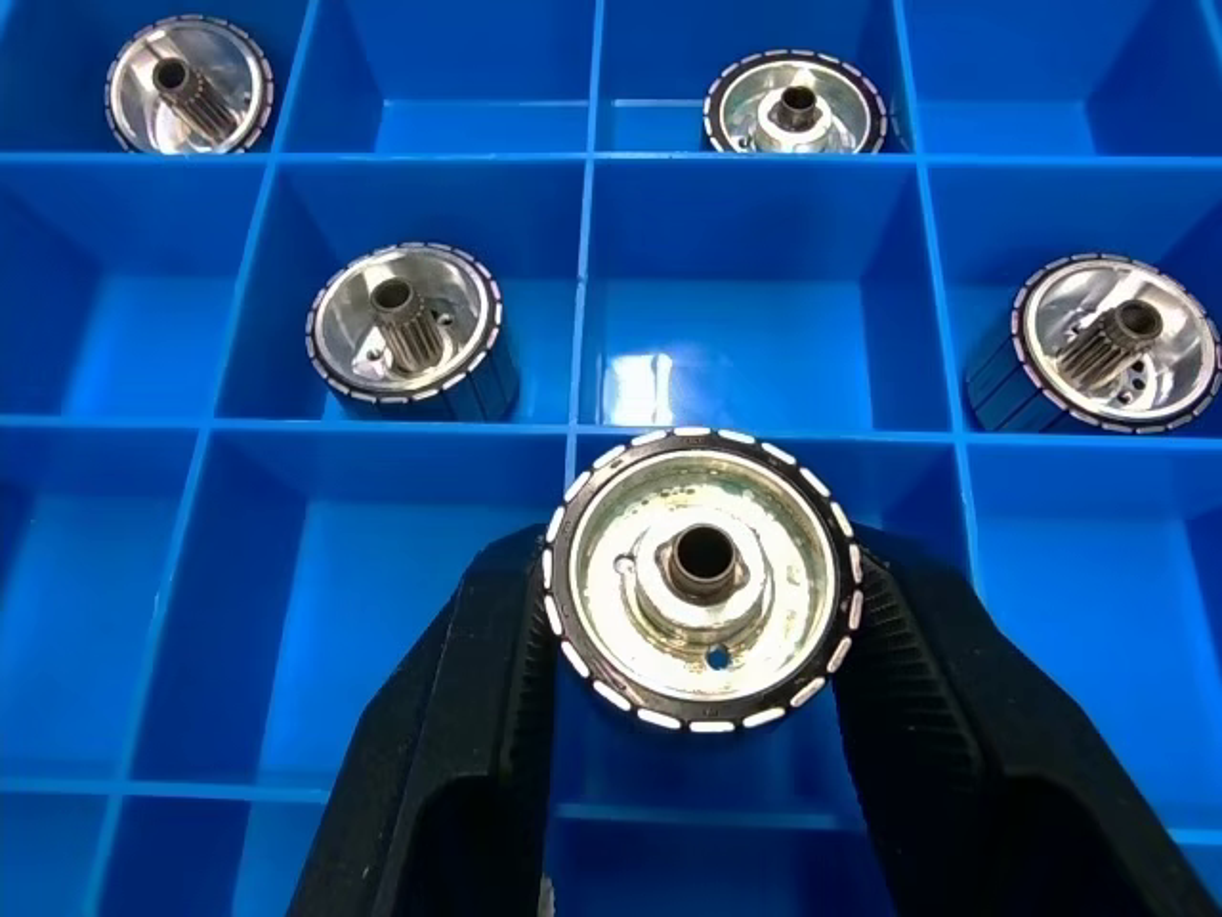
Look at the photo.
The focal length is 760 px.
**Question:** In this image, would the blue tray near x=210, y=597 be right or left of the metal roller?
[1] right [2] left
**Answer:** 2

**Question:** Assess: is the metal roller too wide for a finger spread of 2 cm?
[1] Yes [2] No
**Answer:** 1

